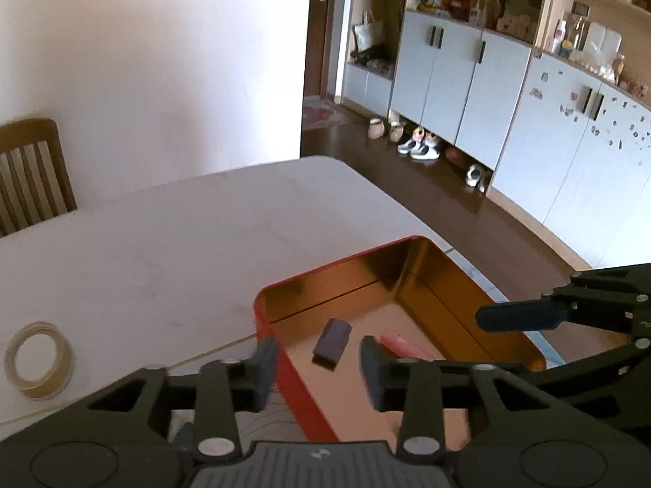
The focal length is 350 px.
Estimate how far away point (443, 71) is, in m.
1.847
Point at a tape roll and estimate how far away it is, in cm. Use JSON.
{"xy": [38, 360], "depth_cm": 23.3}
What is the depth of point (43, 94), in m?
0.679
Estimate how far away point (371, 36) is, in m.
2.437
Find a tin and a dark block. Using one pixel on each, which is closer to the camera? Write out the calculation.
Tin: pixel (421, 276), depth ≈ 34.8 cm
Dark block: pixel (332, 339), depth ≈ 28.5 cm
Compare the depths: 28.5 < 34.8
Closer to the camera: dark block
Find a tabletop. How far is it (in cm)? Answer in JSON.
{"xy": [159, 253], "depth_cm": 37.2}
